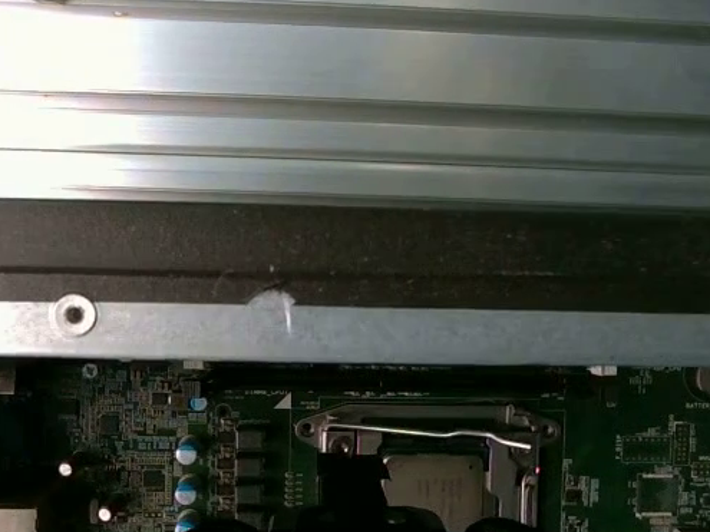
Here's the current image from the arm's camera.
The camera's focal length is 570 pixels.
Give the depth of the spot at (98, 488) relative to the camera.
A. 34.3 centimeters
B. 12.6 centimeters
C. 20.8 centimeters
C
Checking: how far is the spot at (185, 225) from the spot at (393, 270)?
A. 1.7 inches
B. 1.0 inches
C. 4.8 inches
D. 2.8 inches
B
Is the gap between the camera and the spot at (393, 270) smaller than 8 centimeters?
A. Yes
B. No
A
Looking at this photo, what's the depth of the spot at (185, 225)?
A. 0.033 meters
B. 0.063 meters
B
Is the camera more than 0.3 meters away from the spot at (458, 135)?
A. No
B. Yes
A
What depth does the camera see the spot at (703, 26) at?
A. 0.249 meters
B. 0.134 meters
A
